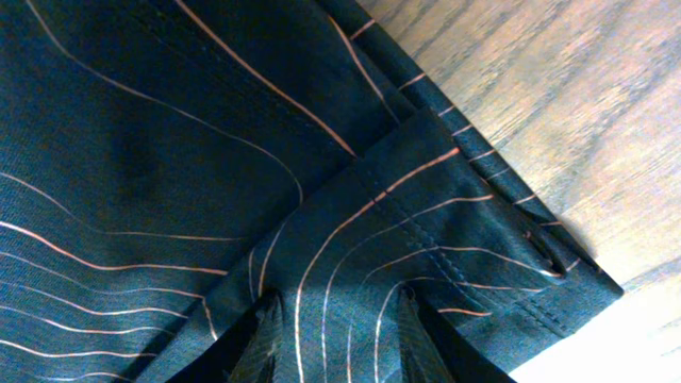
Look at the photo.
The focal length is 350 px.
<question>In the wrist-mounted camera's frame, is an up or a down shift needed to point at the patterned cloth located at 245,161?</question>
<answer>up</answer>
<question>What's the sideways correction so the jaws line up with the patterned cloth located at 245,161 in centimeters? Digits only. Positive means right.</question>
<answer>-2</answer>
<question>Along the approach direction, how far must the gripper still advance to reach the patterned cloth located at 245,161 in centimeters? Digits only.</question>
<answer>1</answer>
